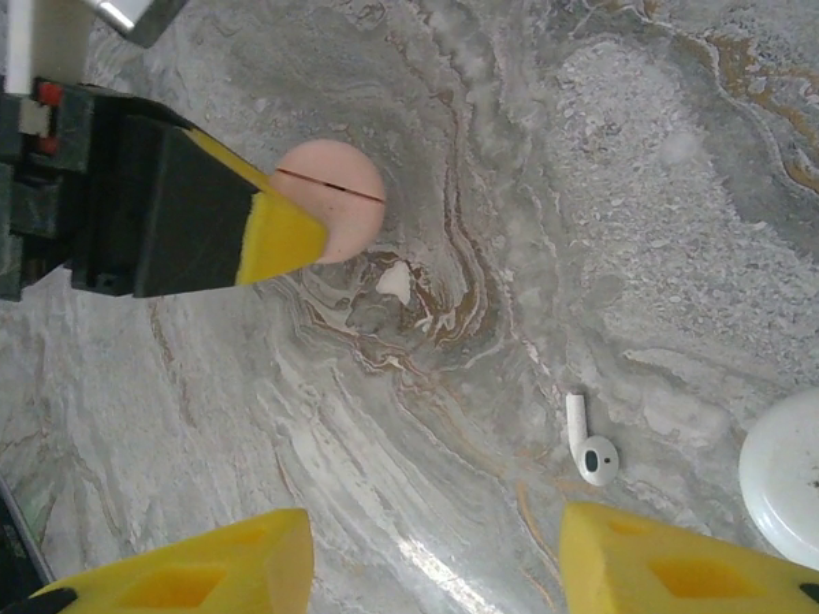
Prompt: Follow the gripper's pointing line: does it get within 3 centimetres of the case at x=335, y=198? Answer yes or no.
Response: no

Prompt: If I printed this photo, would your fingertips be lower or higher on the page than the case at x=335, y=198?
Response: lower

